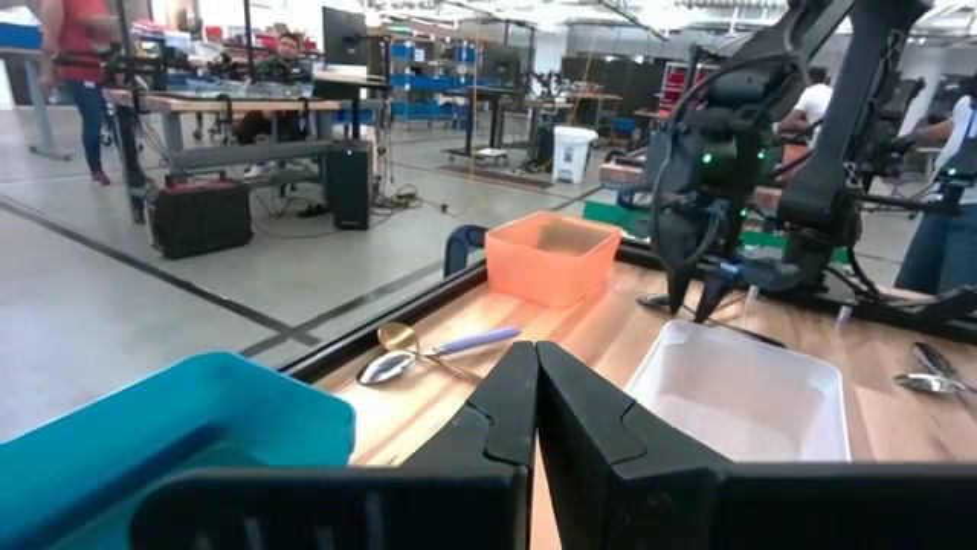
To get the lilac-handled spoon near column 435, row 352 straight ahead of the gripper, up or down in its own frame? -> down
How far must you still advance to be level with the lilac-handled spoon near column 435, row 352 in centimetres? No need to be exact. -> about 31 cm
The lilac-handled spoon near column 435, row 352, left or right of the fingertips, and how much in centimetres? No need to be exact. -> 6 cm to the left
